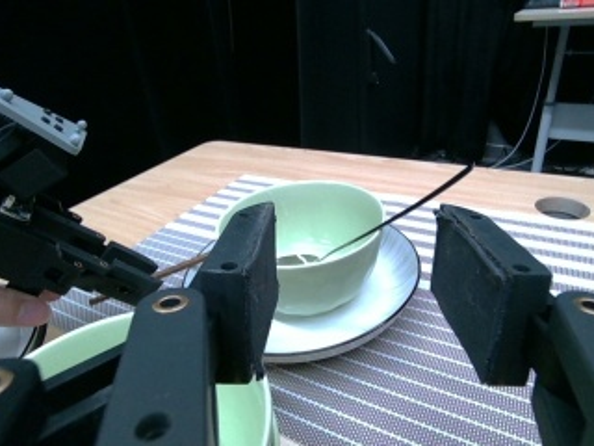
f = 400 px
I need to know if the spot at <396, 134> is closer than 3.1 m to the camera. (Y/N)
Y

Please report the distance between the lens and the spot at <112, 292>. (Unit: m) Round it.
Its depth is about 0.3 m.

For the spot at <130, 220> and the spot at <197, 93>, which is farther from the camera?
The spot at <197, 93> is deeper.

